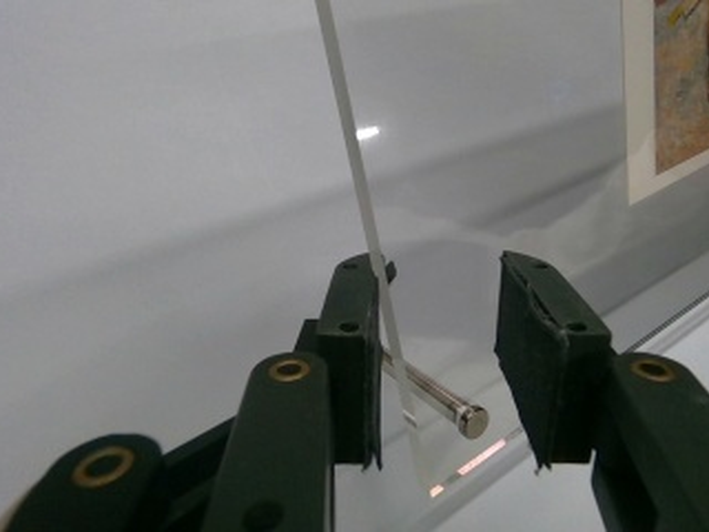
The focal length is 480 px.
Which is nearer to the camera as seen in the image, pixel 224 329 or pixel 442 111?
pixel 224 329

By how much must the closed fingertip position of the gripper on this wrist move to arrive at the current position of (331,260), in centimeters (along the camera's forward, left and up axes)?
(7.1, 2.7, 1.0)

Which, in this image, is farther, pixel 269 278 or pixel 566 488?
pixel 269 278

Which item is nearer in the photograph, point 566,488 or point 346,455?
point 346,455

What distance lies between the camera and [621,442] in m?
0.065

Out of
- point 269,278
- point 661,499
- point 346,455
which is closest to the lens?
point 661,499

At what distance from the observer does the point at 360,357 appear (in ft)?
0.247

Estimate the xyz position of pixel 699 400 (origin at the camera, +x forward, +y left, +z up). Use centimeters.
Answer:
(6.1, -4.6, -1.8)

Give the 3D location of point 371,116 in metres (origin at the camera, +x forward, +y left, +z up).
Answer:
(0.239, -0.009, 0.074)

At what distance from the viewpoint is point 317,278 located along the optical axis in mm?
178

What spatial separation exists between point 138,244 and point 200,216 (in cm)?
2.4

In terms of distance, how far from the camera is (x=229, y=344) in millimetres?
158

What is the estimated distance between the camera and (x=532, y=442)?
0.082 meters

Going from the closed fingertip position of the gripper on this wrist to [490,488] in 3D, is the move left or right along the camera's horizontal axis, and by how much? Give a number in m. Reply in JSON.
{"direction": "right", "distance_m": 0.023}

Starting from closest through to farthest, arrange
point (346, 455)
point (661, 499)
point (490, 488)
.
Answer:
point (661, 499) → point (346, 455) → point (490, 488)

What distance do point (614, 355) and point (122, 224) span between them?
6.58 inches

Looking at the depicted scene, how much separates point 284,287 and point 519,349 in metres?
0.102

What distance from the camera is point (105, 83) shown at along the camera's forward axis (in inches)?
8.84

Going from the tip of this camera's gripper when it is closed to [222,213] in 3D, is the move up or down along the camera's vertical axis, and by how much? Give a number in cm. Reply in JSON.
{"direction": "up", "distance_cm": 2.8}

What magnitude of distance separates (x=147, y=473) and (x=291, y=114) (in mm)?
198

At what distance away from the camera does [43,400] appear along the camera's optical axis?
0.141 m

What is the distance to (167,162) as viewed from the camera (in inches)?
7.92

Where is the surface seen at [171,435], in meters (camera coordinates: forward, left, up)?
(0.139, 0.051, -0.048)

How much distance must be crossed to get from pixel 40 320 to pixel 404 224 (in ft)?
0.451

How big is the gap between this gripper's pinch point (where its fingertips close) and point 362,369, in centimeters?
4.2

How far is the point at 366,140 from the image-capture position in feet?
0.757

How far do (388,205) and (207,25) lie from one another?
0.146 m
